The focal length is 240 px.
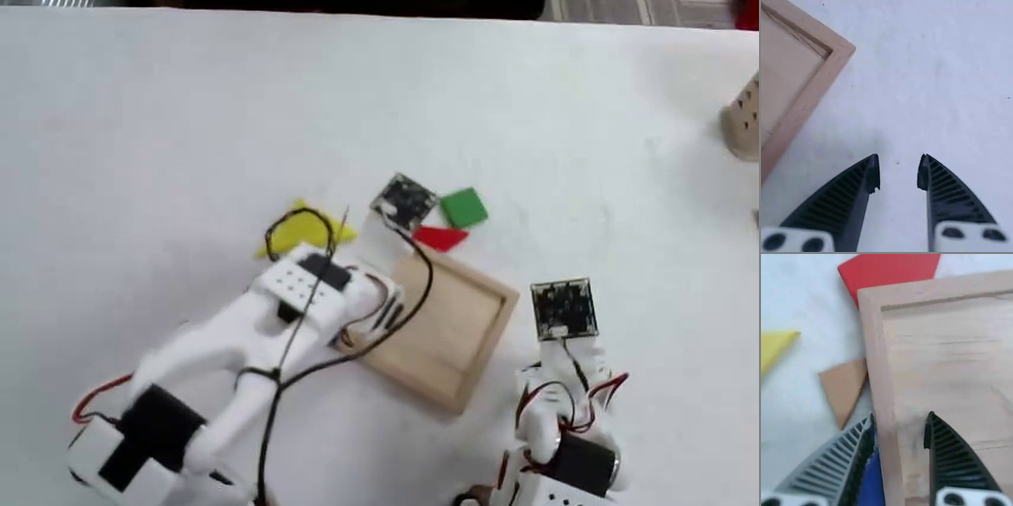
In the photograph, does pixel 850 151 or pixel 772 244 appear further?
pixel 850 151

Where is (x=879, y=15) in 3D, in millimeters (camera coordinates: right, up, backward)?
(-5, 77, -164)

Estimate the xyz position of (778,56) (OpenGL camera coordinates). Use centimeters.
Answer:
(-6.7, 4.3, -14.8)

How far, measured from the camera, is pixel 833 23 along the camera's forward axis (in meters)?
0.15

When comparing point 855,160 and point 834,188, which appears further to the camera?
point 855,160

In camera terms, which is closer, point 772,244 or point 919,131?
point 772,244

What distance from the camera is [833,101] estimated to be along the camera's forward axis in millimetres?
150

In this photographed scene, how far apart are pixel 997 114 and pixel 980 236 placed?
125 millimetres

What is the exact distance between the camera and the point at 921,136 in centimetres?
16.4

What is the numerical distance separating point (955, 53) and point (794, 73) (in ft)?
0.37

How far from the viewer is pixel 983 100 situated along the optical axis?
0.581ft

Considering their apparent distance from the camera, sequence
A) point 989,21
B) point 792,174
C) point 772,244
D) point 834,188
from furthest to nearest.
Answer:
1. point 989,21
2. point 792,174
3. point 834,188
4. point 772,244

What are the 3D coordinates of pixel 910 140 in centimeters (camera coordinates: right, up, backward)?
(1.6, -1.0, -16.1)

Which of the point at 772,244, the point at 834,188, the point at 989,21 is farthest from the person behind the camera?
the point at 989,21

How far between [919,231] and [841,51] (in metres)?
0.13

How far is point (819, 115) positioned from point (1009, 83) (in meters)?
0.14

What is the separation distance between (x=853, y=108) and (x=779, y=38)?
6.3 centimetres

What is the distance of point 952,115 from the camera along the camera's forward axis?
171 mm

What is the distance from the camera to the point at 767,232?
0.08 meters

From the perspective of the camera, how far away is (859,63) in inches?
6.20

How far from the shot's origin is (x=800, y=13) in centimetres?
15.1

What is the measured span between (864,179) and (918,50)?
0.345 feet

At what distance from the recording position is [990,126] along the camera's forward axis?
0.18 meters
